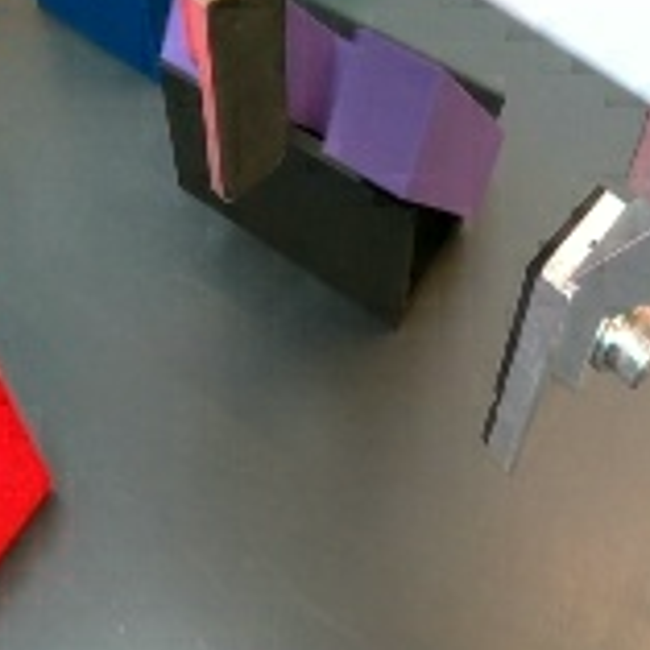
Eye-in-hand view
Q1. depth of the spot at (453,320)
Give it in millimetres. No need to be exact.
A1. 270 millimeters

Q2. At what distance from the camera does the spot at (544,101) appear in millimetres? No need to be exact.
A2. 344 millimeters

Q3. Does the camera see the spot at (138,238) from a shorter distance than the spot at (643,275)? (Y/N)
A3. N

